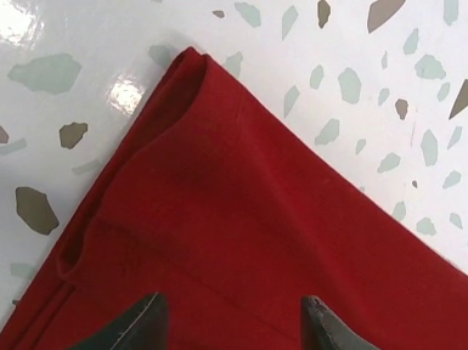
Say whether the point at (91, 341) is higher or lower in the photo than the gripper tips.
Lower
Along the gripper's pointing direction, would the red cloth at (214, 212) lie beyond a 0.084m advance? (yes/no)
No
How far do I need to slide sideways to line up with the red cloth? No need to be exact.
0.01m left
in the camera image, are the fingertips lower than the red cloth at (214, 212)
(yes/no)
Yes
